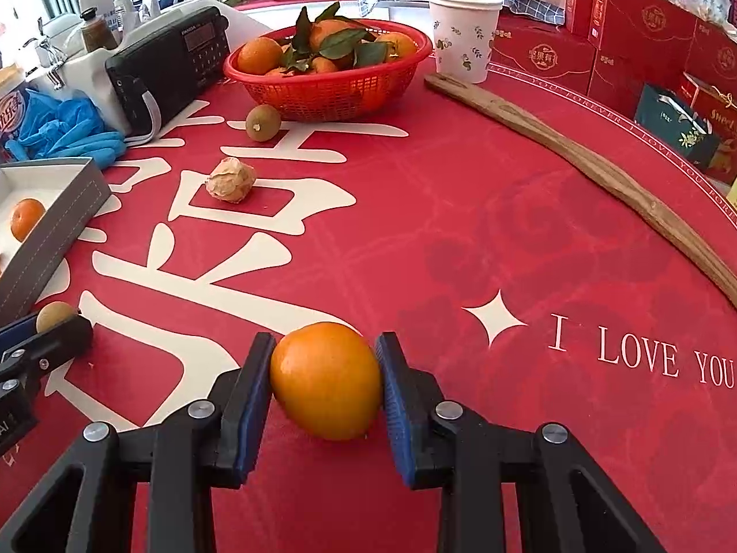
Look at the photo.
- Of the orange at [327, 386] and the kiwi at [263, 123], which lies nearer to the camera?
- the orange
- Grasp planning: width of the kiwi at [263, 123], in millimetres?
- 25 mm
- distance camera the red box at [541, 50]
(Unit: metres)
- 0.907 m
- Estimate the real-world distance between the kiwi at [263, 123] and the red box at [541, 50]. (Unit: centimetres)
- 118.9 cm
